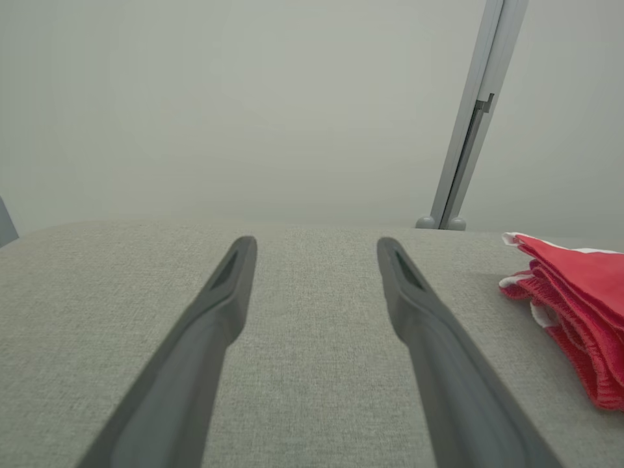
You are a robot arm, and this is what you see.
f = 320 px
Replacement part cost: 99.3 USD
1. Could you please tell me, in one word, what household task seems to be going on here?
Folding
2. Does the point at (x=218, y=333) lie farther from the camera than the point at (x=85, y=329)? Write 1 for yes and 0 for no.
0
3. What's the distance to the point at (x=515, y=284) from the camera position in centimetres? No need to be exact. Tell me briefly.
Around 27 cm.
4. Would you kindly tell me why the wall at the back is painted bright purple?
The wall at the back is actually a pale grey-white, not bright purple.
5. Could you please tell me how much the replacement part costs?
99.3 USD
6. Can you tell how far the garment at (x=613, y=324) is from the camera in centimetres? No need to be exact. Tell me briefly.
I'd estimate 18 cm.
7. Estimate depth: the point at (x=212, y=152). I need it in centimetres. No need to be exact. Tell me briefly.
It's 66 cm away.
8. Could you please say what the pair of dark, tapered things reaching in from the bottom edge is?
The gripper's two fingers
